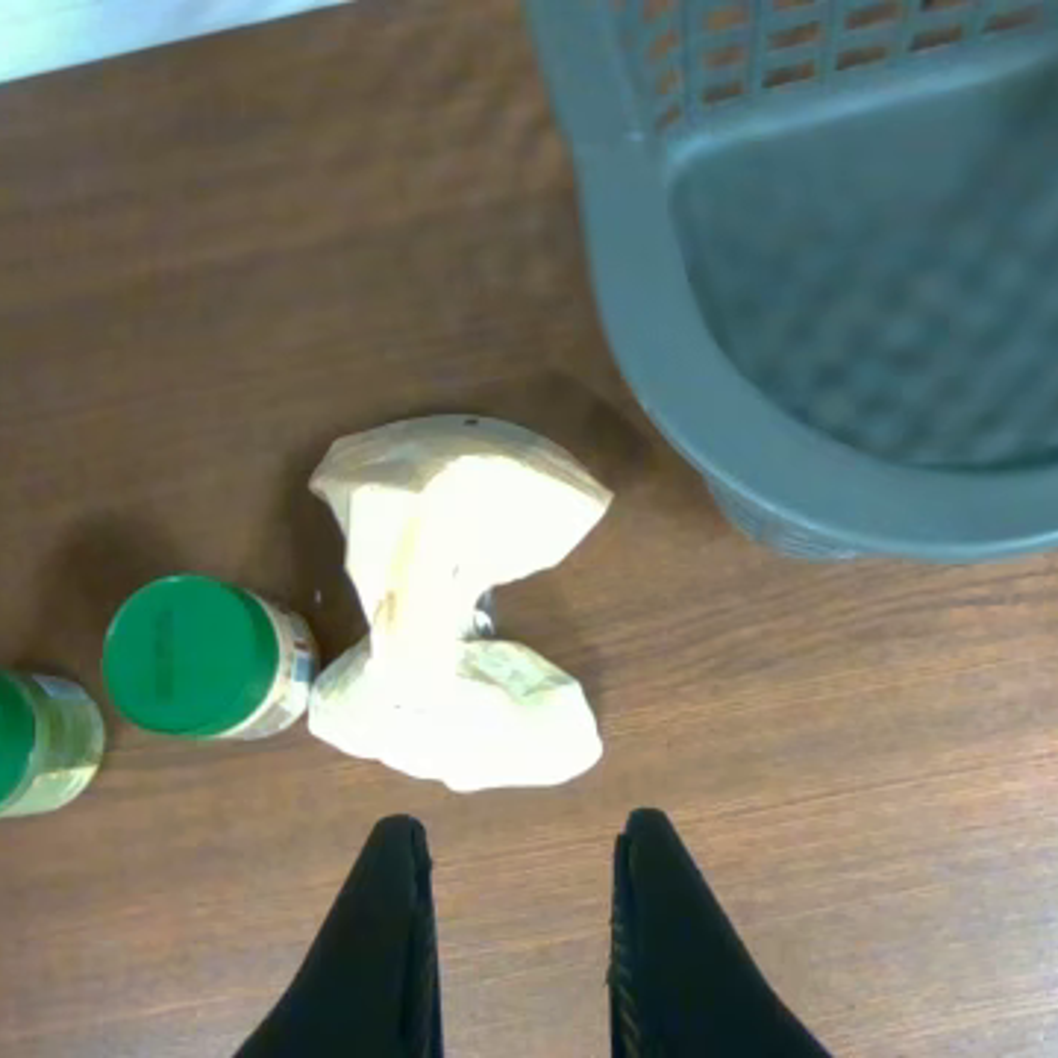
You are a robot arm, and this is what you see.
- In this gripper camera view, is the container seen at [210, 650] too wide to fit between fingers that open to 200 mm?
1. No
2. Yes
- 1. No
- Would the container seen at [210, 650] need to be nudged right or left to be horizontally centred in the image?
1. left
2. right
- 2. right
